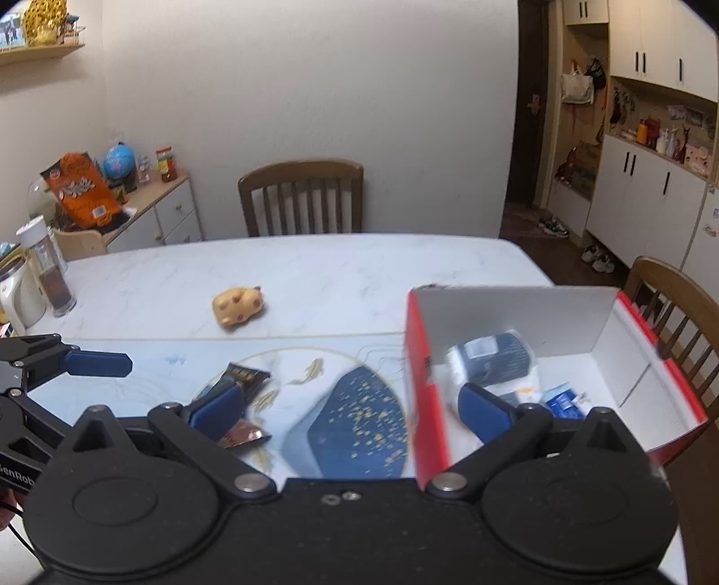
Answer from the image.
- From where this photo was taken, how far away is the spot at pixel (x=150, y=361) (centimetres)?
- That's 40.7 centimetres.
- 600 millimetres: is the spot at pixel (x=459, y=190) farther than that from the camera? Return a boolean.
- true
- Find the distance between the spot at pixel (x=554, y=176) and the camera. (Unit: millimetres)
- Depth: 2483 millimetres.
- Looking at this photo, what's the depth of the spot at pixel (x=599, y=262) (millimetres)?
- It's 1951 millimetres away.
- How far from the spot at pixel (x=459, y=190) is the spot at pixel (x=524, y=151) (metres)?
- Estimated: 1.970 metres.
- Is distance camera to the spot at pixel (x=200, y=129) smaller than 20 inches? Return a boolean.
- false
